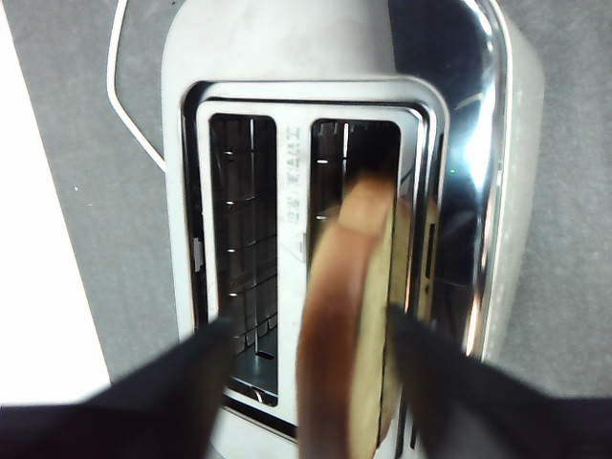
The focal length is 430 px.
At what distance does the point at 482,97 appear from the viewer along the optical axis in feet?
0.451

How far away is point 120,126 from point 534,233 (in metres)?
0.429

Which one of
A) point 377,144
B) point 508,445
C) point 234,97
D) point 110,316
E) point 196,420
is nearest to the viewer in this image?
point 508,445

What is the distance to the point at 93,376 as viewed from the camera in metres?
0.607

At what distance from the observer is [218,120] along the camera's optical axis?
0.654 ft

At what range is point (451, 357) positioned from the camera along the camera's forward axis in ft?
0.313

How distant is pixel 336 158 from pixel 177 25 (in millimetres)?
92

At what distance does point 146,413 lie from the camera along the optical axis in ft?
0.239

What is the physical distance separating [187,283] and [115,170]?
341 mm

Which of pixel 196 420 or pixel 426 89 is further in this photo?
pixel 426 89

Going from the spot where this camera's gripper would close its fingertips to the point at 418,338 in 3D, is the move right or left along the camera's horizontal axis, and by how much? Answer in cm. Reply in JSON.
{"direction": "right", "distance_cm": 2.5}

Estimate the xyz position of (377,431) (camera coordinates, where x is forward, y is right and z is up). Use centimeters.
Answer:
(17.2, 2.5, -7.9)

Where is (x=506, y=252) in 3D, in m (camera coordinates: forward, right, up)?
(0.182, 0.081, -0.010)

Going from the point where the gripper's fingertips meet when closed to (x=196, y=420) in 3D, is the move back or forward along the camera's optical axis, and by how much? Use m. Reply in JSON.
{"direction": "back", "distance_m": 0.041}

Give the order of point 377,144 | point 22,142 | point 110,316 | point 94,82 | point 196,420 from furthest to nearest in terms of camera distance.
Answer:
point 110,316 → point 22,142 → point 94,82 → point 377,144 → point 196,420

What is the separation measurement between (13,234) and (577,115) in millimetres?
591

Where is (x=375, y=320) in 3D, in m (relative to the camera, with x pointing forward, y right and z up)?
(0.148, 0.021, -0.031)

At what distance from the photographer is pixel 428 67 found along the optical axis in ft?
0.465

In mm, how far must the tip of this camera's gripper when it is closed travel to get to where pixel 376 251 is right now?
29

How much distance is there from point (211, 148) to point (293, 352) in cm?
10.4

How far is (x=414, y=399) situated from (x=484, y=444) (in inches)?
1.29

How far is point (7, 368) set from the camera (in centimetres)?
51.7

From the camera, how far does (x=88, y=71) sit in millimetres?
489

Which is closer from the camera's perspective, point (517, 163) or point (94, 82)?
point (517, 163)

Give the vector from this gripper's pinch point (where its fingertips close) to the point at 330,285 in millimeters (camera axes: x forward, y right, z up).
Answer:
(1, 5, 10)

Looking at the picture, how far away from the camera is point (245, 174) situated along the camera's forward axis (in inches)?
8.71

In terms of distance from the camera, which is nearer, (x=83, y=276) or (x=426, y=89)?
(x=426, y=89)
